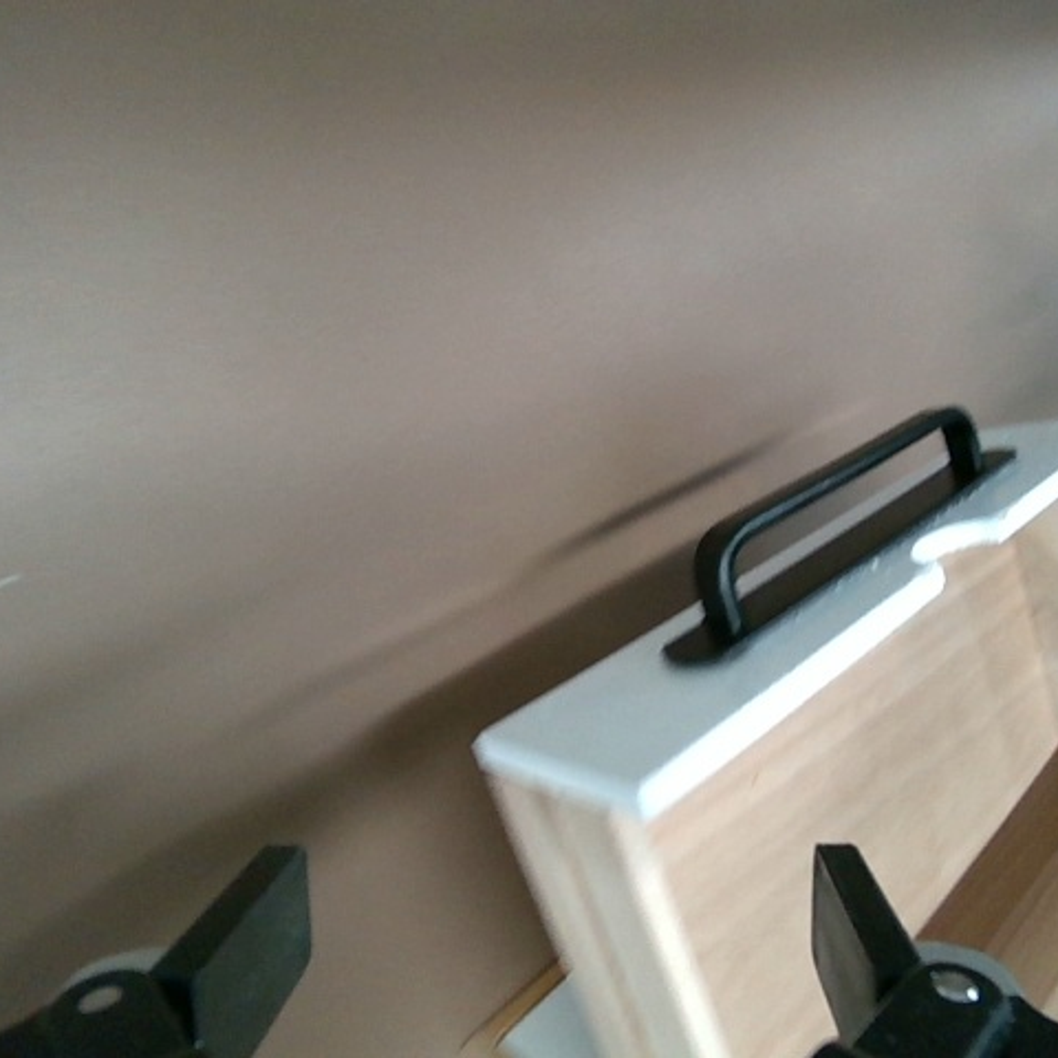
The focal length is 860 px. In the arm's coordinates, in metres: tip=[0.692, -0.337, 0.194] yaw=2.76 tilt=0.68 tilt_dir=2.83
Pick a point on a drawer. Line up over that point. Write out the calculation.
Drawer: pixel (876, 728)
Going straight down, the gripper lands at: (252, 690)
Error right in the image ~ 0.228 m
Error up in the image ~ -0.032 m
Image right, in the arm's axes = (cos(yaw), sin(yaw)) = (cos(2.76), sin(2.76)) = (-0.928, 0.372)
Image up, in the arm's axes = (-sin(yaw), cos(yaw)) = (-0.372, -0.928)
Move = error right * image right + error up * image up = 0.228 * (-0.928, 0.372) + (-0.032) * (-0.372, -0.928) = (-0.200, 0.115) m
Goal = tip + move = (0.692, -0.337) + (-0.200, 0.115) = (0.492, -0.222) m
Length of the move = sqrt((-0.200)**2 + 0.115**2) = 0.231 m
Lined up to begin with (within 0.02 m)? 0.231 >= 0.02, so no
